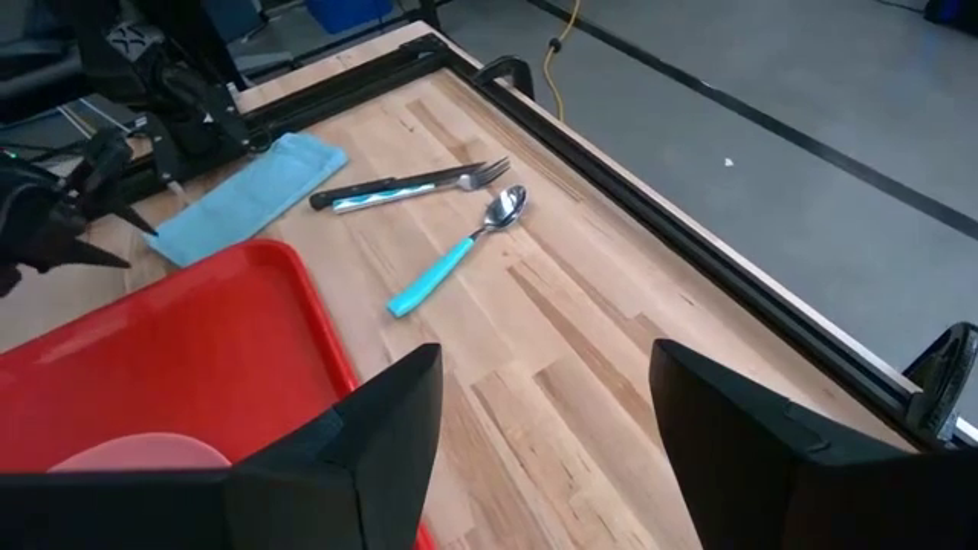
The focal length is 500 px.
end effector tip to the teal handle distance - 0.371 m.
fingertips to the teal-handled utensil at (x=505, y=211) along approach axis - 0.418 m.
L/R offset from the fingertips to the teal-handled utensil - 0.005 m left.
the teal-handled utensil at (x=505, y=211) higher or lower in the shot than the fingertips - Higher.
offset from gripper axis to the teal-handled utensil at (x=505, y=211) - 0.005 m left / 0.066 m down.
